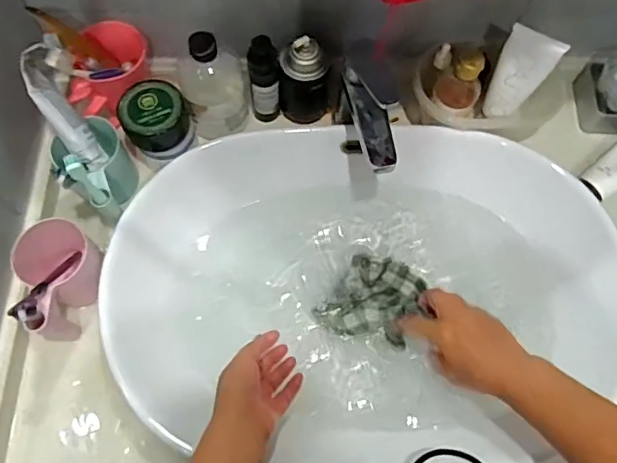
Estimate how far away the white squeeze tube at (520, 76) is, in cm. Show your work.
Edge pixels: (530, 28), (488, 117)
Actual span ≈ 11.7 cm
Span in pixels = √((530 − 488)² + (117 − 28)²) = 98 px
Focal length ≈ 530 px
Depth = focal length × actual span / span in pixels = 530 × 11.7 / 98 = 63.3 cm
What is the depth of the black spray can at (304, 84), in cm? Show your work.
Edge pixels: (305, 34), (306, 124)
Actual span ≈ 11.4 cm
Span in pixels = √((306 − 305)² + (124 − 34)²) = 90 px
Depth = focal length × actual span / span in pixels = 530 × 11.4 / 90 = 67.1 cm
